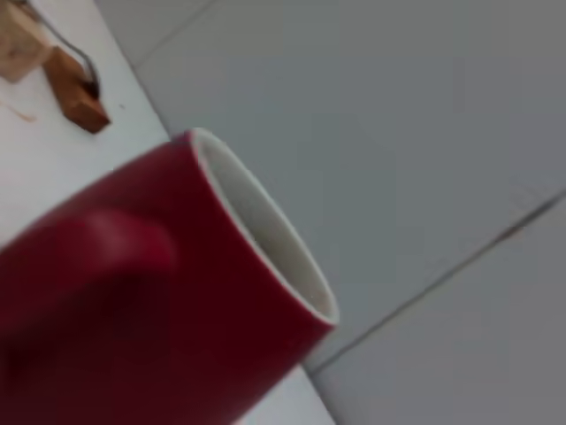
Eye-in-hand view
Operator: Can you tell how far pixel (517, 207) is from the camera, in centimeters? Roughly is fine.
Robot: 40 cm.
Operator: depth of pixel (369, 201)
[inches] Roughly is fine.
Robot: 18 in.
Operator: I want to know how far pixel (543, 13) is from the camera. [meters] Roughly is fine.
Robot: 0.44 m.
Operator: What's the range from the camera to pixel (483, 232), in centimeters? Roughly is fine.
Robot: 40 cm.
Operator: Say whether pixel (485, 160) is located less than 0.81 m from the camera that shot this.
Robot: Yes.
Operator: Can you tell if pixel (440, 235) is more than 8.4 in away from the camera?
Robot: Yes.
